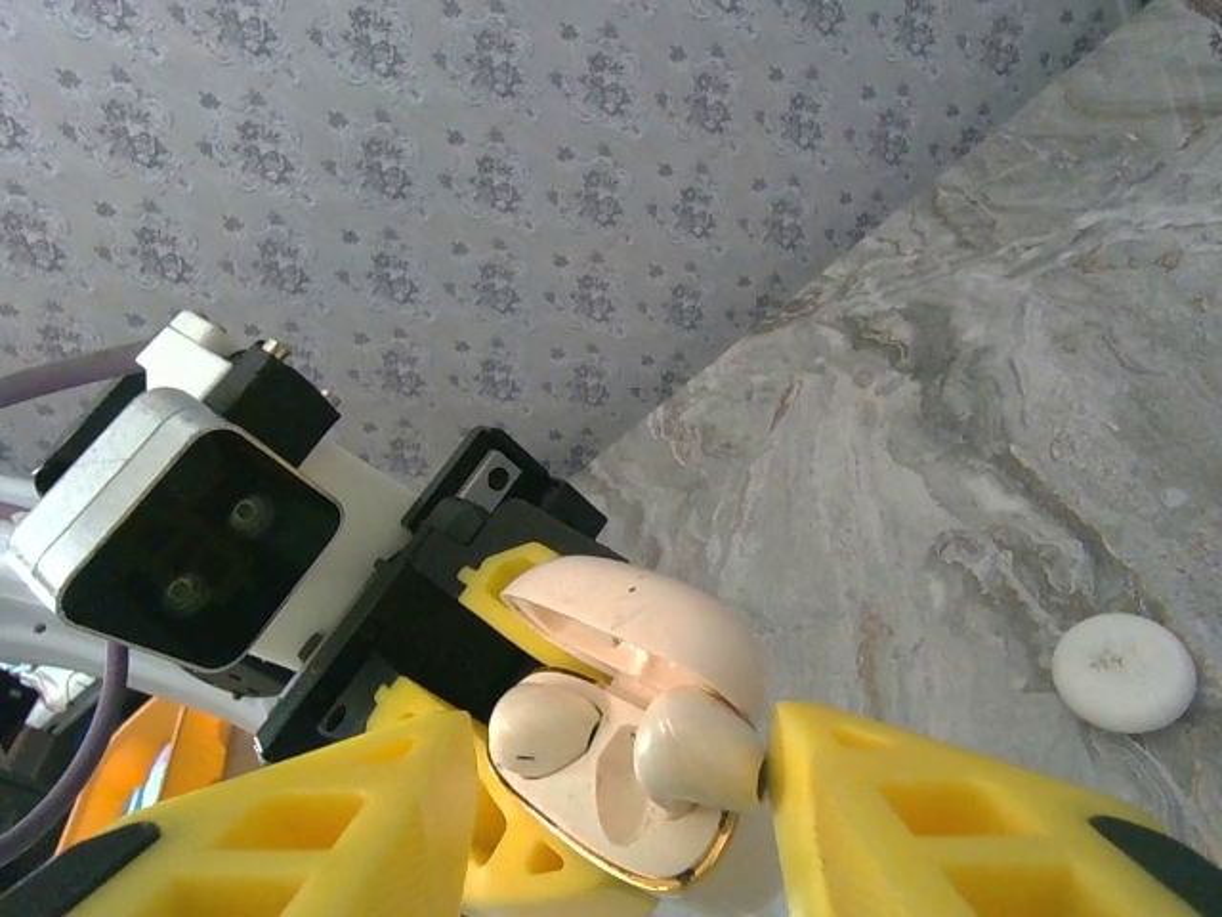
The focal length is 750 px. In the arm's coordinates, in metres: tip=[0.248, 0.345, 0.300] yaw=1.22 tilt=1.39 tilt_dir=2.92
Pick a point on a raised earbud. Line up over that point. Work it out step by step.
Raised earbud: pixel (697, 746)
Where the gripper would land: (654, 766)
Offset right in the picture ~ 0.007 m
Offset up in the picture ~ 0.001 m
Picture right, in the arm's axes = (cos(yaw), sin(yaw)) = (cos(1.22), sin(1.22)) = (0.344, 0.939)
Picture up, in the arm's axes = (-sin(yaw), cos(yaw)) = (-0.939, 0.344)
Move = offset right * picture right + offset up * picture up = 0.007 * (0.344, 0.939) + 0.001 * (-0.939, 0.344) = (0.001, 0.007) m
Target = tip + move = (0.248, 0.345) + (0.001, 0.007) = (0.249, 0.352) m
Distance to move = sqrt(0.001**2 + 0.007**2) = 0.007 m
Lined up before the move (within 0.02 m)? 0.007 < 0.02, so yes
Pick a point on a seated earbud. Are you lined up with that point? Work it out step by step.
Seated earbud: pixel (545, 726)
Where the gripper would land: (654, 766)
Offset right in the picture ~ -0.019 m
Offset up in the picture ~ 0.013 m
Picture right, in the arm's axes = (cos(yaw), sin(yaw)) = (cos(1.22), sin(1.22)) = (0.344, 0.939)
Picture up, in the arm's axes = (-sin(yaw), cos(yaw)) = (-0.939, 0.344)
Move = offset right * picture right + offset up * picture up = -0.019 * (0.344, 0.939) + 0.013 * (-0.939, 0.344) = (-0.019, -0.013) m
Target = tip + move = (0.248, 0.345) + (-0.019, -0.013) = (0.229, 0.332) m
Distance to move = sqrt((-0.019)**2 + (-0.013)**2) = 0.023 m
Lined up (within 0.02 m)? 0.023 >= 0.02, so no
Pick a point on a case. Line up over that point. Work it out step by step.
Case: pixel (631, 851)
Where the gripper would land: (654, 766)
Offset right in the picture ~ -0.012 m
Offset up in the picture ~ -0.003 m
Picture right, in the arm's axes = (cos(yaw), sin(yaw)) = (cos(1.22), sin(1.22)) = (0.344, 0.939)
Picture up, in the arm's axes = (-sin(yaw), cos(yaw)) = (-0.939, 0.344)
Move = offset right * picture right + offset up * picture up = -0.012 * (0.344, 0.939) + (-0.003) * (-0.939, 0.344) = (-0.001, -0.012) m
Target = tip + move = (0.248, 0.345) + (-0.001, -0.012) = (0.247, 0.333) m
Distance to move = sqrt((-0.001)**2 + (-0.012)**2) = 0.012 m
Lined up before the move (within 0.02 m)? 0.012 < 0.02, so yes
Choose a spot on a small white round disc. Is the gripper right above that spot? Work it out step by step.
Small white round disc: pixel (1123, 671)
Where the gripper would land: (654, 766)
Offset right in the picture ~ 0.070 m
Offset up in the picture ~ 0.129 m
Picture right, in the arm's axes = (cos(yaw), sin(yaw)) = (cos(1.22), sin(1.22)) = (0.344, 0.939)
Picture up, in the arm's axes = (-sin(yaw), cos(yaw)) = (-0.939, 0.344)
Move = offset right * picture right + offset up * picture up = 0.070 * (0.344, 0.939) + 0.129 * (-0.939, 0.344) = (-0.097, 0.110) m
Target = tip + move = (0.248, 0.345) + (-0.097, 0.110) = (0.151, 0.455) m
Distance to move = sqrt((-0.097)**2 + 0.110**2) = 0.147 m
Lined up (within 0.02 m)? 0.147 >= 0.02, so no
